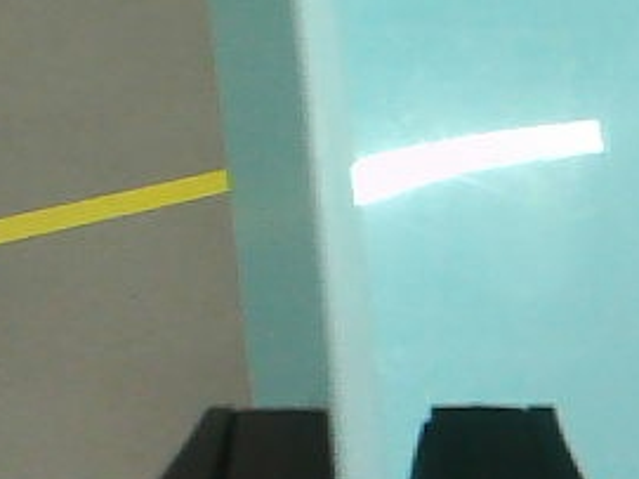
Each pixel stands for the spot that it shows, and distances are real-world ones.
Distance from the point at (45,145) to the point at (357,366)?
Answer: Taking depth into account, the point at (357,366) and the point at (45,145) are 163.4 centimetres apart.
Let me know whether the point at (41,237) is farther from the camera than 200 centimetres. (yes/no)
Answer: No.
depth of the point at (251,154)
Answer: The range from the camera to the point at (251,154) is 18.1 centimetres.
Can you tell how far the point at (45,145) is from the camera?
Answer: From the lens, the point at (45,145) is about 168.6 centimetres away.
